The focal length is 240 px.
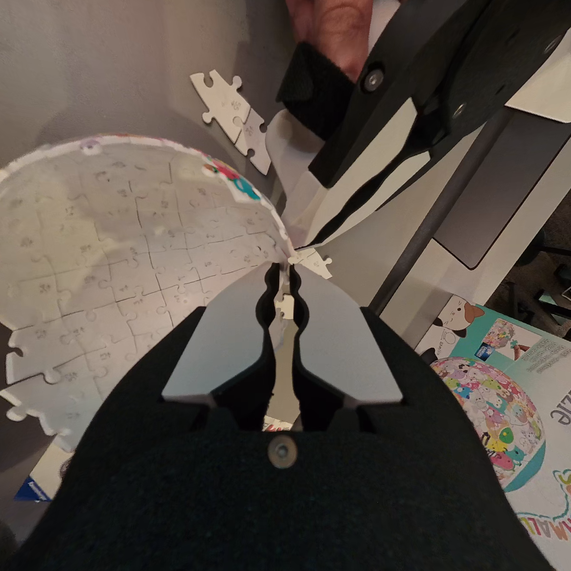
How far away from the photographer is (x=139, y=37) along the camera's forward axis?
0.132 m

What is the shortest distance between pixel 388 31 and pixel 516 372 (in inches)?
11.30

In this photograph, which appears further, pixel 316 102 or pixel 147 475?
pixel 316 102

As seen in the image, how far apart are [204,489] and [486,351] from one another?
0.305 metres

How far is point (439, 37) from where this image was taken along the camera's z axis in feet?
0.224

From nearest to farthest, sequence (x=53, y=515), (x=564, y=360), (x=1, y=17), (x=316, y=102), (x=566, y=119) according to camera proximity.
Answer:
1. (x=53, y=515)
2. (x=316, y=102)
3. (x=1, y=17)
4. (x=564, y=360)
5. (x=566, y=119)

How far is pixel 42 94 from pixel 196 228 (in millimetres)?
102

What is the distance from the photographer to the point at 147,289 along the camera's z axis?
6.18 inches

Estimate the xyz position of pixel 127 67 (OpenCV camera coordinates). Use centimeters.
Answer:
(-8.9, -12.3, 13.5)

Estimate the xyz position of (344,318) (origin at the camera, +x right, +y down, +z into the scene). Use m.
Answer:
(0.022, 0.012, 0.089)

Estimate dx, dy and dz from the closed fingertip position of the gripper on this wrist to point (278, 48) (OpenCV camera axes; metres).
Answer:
(-0.004, -0.142, 0.011)

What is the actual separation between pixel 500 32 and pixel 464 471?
0.124 meters

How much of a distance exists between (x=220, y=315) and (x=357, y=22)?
118mm

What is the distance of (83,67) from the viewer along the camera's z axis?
0.425ft

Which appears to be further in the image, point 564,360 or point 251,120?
point 564,360

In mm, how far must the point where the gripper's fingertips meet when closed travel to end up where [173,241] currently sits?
74

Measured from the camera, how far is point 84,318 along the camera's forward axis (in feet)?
0.434

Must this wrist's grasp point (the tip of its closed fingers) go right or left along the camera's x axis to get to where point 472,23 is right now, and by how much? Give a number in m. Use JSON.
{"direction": "right", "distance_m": 0.056}

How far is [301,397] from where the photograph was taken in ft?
0.247

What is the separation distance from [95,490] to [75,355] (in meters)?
0.109

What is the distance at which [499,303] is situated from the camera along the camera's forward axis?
1.496 metres

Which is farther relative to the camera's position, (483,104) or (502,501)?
(483,104)

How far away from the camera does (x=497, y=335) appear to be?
24.6 cm

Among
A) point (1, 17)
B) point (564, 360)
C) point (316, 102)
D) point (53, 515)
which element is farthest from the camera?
point (564, 360)

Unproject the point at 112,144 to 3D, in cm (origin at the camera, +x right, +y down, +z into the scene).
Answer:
(-5.7, -4.7, 7.9)

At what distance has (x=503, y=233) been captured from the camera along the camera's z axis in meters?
0.289

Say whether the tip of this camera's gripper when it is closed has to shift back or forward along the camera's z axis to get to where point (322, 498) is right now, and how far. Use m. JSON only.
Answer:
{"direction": "back", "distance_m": 0.100}
